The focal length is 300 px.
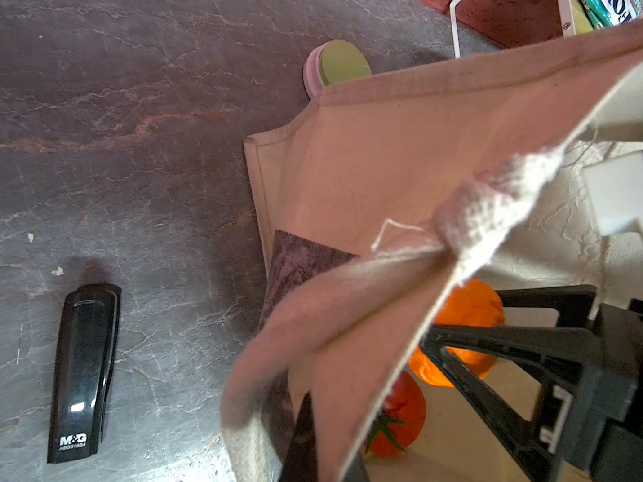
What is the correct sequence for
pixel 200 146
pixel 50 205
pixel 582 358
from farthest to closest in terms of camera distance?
pixel 200 146 → pixel 50 205 → pixel 582 358

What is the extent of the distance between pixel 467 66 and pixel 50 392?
12.23 inches

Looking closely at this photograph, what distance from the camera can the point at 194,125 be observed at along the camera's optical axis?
11.28 inches

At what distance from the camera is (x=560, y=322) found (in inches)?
7.25

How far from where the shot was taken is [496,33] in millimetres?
593

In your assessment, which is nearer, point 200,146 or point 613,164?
point 613,164

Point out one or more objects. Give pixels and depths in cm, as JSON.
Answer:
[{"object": "red tomato", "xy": [401, 415], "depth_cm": 26.7}]

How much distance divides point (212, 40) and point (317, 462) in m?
0.355

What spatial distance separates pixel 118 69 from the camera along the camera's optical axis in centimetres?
26.2

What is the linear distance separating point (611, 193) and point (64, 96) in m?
0.358

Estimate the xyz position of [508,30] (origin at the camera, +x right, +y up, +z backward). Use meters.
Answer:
(0.369, 0.390, -0.590)

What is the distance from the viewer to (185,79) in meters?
0.288

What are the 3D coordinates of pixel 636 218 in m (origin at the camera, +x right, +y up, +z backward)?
(0.127, 0.008, -0.121)

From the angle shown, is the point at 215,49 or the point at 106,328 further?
the point at 215,49

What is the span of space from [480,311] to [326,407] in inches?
5.89

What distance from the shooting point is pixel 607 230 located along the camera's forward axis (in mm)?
128

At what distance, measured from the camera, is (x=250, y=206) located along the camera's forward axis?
0.993ft

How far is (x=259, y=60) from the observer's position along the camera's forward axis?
1.082 feet
